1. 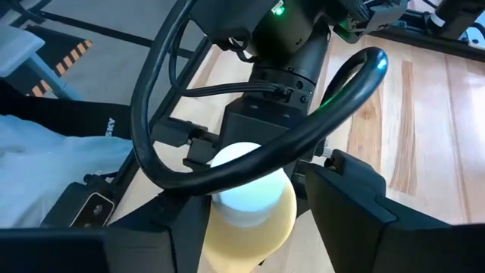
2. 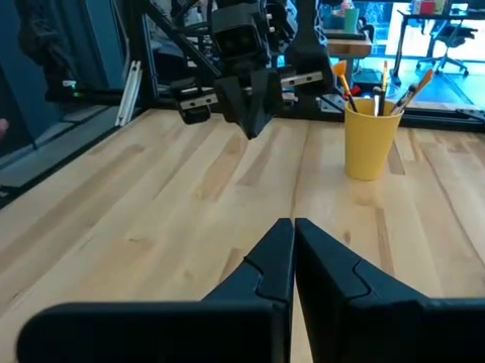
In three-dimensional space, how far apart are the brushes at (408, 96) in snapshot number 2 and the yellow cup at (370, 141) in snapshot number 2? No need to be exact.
Approx. 8 cm.
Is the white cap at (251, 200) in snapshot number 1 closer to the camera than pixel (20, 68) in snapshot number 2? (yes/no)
Yes.
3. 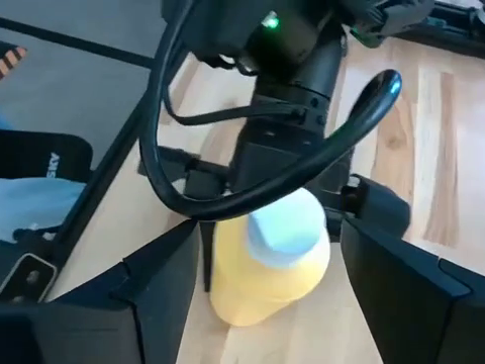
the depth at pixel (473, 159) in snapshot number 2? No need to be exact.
Approx. 53 cm.
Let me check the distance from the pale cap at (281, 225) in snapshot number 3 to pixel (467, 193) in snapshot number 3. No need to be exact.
Approx. 28 cm.
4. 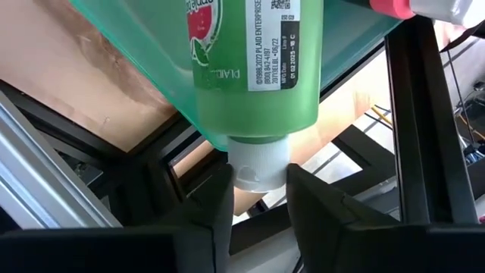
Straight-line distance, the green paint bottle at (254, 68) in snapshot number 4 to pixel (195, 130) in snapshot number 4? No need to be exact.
Approx. 10 cm.
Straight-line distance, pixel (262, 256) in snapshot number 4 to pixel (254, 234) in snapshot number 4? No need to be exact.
Approx. 3 cm.
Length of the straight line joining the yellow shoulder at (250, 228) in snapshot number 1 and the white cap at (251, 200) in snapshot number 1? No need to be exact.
Approx. 2 cm.
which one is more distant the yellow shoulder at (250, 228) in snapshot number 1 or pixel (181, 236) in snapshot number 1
The yellow shoulder at (250, 228) in snapshot number 1.
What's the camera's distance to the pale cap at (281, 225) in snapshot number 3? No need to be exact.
Approx. 12 cm.
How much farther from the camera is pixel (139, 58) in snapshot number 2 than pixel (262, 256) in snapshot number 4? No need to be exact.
46 cm.
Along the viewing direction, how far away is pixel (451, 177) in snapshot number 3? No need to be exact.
Approx. 32 cm.
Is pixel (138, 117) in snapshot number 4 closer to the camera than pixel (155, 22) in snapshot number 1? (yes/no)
Yes.
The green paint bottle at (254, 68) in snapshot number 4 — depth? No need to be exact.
Approx. 8 cm.
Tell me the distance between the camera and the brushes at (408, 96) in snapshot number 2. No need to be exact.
Approx. 41 cm.
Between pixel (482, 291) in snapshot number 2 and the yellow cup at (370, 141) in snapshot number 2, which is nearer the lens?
Pixel (482, 291) in snapshot number 2.
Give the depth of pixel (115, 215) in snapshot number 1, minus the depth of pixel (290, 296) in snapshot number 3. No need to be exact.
12 cm.
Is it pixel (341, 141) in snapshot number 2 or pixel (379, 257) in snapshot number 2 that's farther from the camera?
Pixel (341, 141) in snapshot number 2.
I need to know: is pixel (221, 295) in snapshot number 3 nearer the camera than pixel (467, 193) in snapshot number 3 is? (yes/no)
Yes.
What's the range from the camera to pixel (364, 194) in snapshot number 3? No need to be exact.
Approx. 22 cm.
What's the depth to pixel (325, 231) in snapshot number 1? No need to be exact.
Approx. 9 cm.
